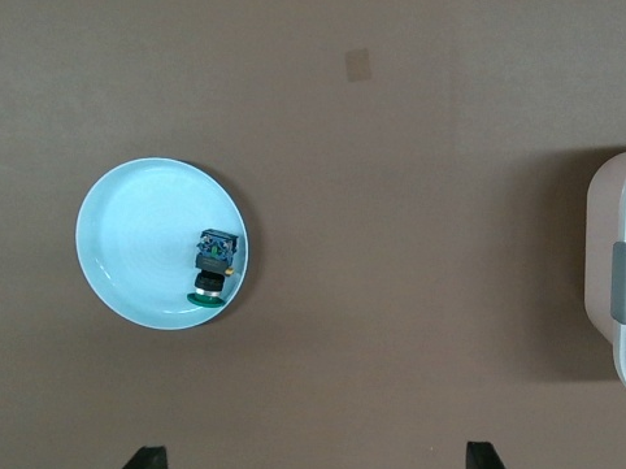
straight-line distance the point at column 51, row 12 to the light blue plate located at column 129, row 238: 23.8 cm
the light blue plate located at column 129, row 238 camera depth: 56.3 cm
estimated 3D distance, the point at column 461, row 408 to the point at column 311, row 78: 39.6 cm
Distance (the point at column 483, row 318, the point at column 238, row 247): 27.7 cm
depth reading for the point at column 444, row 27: 49.6 cm
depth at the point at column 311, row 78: 51.9 cm
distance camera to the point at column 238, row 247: 54.2 cm
